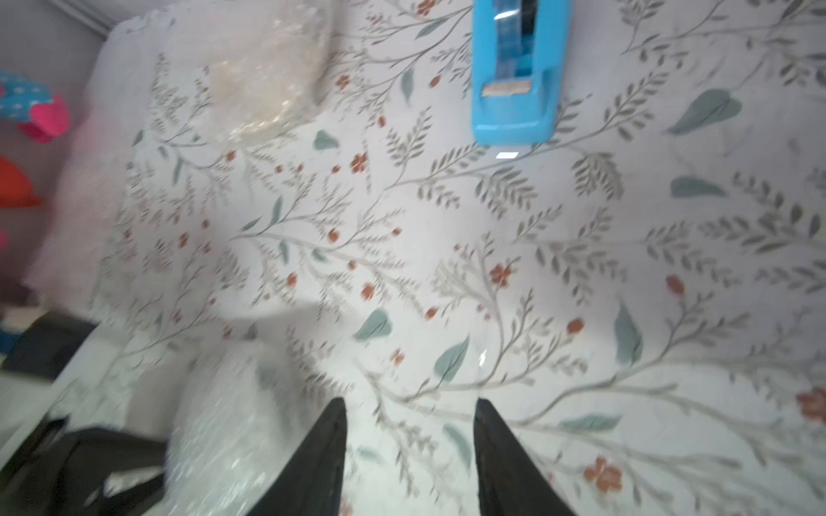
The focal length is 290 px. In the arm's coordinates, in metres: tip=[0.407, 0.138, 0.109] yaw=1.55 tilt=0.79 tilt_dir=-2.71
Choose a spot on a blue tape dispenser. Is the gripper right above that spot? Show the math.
Blue tape dispenser: at (520, 29)
Spot straight below the gripper: (473, 375)
Error right in the image ≈ 0.044 m
Error up in the image ≈ 0.183 m
Image right, in the arm's axes = (cos(yaw), sin(yaw)) = (cos(1.55), sin(1.55)) = (0.021, 1.000)
Image up, in the arm's axes = (-sin(yaw), cos(yaw)) = (-1.000, 0.021)
Move = error right × image right + error up × image up = 0.044 × (0.021, 1.000) + 0.183 × (-1.000, 0.021) = (-0.182, 0.048) m
New position = tip + move = (0.407, 0.138) + (-0.182, 0.048) = (0.225, 0.186) m
Length of the move = √((-0.182)² + 0.048²) = 0.188 m
Lined up (within 0.02 m)? 0.188 ≥ 0.02, so no
